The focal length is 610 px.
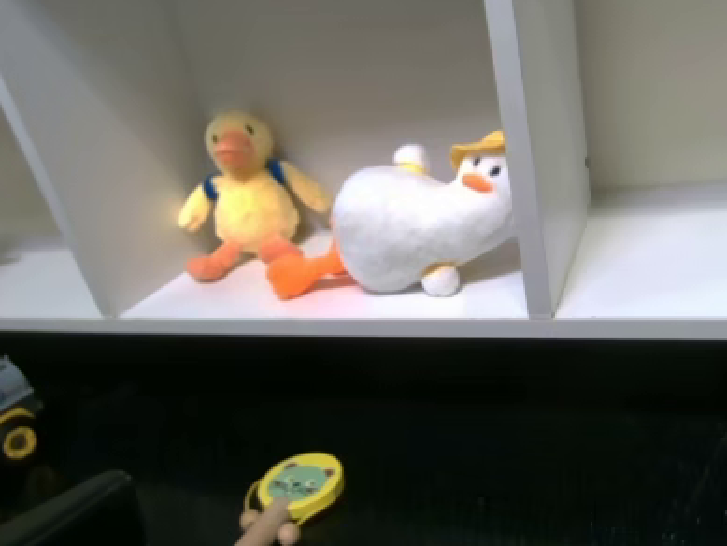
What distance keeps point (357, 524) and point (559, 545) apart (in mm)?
109

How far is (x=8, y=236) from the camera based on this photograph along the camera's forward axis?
77.2cm

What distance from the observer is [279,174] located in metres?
0.506

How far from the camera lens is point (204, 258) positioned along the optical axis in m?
0.486

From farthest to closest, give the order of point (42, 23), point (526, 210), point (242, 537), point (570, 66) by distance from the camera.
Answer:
point (42, 23)
point (570, 66)
point (242, 537)
point (526, 210)

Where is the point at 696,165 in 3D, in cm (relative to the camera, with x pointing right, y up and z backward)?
(24.3, 7.9, -42.5)

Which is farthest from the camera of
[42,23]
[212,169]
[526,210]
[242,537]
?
[212,169]

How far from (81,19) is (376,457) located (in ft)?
1.167

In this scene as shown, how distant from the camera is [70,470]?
45.3 centimetres

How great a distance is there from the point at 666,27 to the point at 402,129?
0.199 meters

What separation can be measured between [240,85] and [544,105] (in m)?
0.296

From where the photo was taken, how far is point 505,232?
0.339m

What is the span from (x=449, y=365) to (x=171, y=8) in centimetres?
35.8

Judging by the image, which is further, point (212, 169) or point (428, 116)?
point (212, 169)

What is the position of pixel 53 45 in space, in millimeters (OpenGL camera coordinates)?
(-199, 147, -428)

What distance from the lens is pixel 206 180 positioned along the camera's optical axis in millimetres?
503

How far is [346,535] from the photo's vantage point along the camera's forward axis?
0.324m

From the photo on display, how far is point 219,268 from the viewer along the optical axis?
0.482 meters

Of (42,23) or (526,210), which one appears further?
(42,23)

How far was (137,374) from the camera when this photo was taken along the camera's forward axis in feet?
1.849

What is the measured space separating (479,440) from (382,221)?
144 millimetres

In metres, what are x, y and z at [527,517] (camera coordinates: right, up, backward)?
(0.084, -0.125, -0.300)

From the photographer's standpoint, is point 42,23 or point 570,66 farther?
point 42,23
